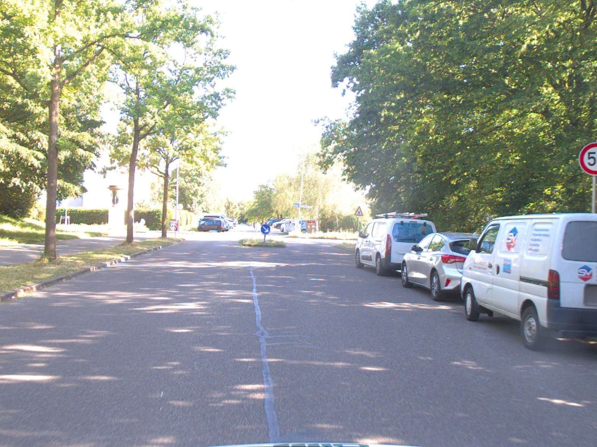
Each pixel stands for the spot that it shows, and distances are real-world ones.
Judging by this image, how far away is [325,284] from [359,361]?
27.5 ft

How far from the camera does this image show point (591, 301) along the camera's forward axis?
24.8 ft

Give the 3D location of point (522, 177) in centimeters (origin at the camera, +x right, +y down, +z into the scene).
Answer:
(567, -110, 1534)

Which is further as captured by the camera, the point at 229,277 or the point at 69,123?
the point at 69,123

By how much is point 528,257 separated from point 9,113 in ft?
88.9

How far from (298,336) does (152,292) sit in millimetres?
5756

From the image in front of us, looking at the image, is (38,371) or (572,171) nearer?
(38,371)

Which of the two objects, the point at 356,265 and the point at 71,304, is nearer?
the point at 71,304

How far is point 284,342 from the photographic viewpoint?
7800 mm

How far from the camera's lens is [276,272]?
18385mm

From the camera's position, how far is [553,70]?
14.0 meters

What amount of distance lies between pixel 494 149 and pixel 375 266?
6.06 m

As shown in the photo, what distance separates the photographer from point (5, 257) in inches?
817

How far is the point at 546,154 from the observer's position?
14.8 metres

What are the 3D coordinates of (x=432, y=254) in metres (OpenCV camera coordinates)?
(3.01, 0.68, 13.60)

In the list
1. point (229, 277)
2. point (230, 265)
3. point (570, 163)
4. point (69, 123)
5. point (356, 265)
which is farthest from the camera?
point (69, 123)

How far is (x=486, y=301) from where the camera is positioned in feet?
32.3

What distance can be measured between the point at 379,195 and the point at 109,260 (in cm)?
1479

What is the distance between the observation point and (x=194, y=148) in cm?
3995

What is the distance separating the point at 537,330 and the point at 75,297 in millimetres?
8697

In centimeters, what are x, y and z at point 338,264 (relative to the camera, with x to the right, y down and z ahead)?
(155, 150, 2307)

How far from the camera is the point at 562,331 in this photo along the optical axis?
753 cm

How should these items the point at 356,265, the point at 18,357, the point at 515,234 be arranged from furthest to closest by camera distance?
the point at 356,265
the point at 515,234
the point at 18,357
